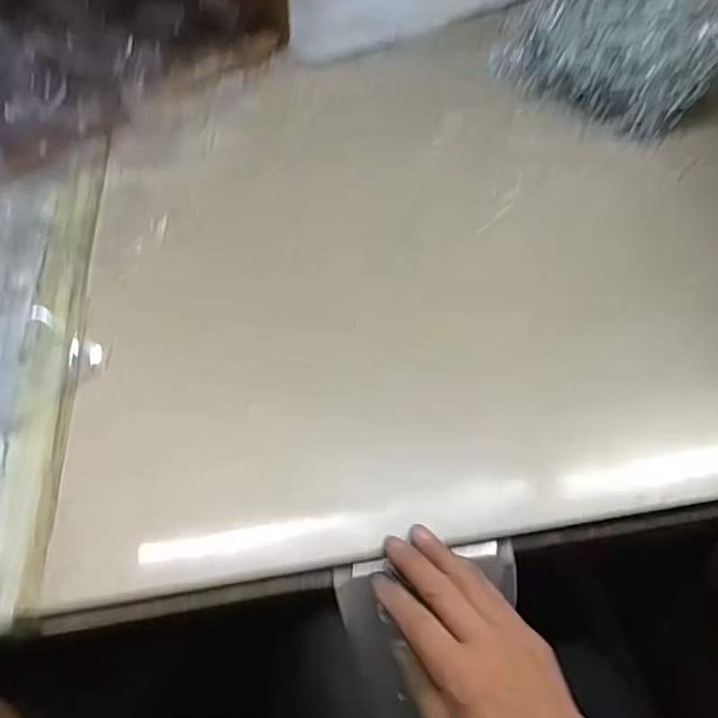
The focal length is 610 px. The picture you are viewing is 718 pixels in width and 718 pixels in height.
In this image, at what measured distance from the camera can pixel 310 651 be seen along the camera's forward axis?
0.622 meters

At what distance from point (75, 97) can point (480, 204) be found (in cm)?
43.0

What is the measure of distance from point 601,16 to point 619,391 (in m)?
0.399

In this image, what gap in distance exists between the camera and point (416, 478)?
66.2 centimetres

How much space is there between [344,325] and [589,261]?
271mm

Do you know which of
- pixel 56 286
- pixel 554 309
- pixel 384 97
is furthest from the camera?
pixel 384 97

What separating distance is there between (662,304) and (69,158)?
23.19 inches

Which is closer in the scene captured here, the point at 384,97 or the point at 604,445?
the point at 604,445

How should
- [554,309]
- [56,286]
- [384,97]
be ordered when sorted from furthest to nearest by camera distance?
[384,97], [554,309], [56,286]

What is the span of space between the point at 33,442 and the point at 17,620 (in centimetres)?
12.6

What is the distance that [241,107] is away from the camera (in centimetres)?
68.1

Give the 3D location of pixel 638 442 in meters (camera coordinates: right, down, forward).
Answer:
(0.248, 0.074, 0.532)

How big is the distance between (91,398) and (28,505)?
90 millimetres

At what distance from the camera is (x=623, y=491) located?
0.538 meters

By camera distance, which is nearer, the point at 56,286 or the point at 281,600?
the point at 56,286

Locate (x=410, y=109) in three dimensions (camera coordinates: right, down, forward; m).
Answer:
(0.057, -0.274, 0.663)

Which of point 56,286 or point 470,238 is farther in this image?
point 470,238

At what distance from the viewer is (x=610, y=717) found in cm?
104.0

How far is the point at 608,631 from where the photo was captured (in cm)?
104.7

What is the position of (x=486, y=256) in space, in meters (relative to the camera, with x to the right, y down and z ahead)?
(0.134, -0.107, 0.633)

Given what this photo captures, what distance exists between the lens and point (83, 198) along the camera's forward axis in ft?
2.016

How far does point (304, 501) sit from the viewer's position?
66.8 centimetres

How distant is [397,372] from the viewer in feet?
2.226
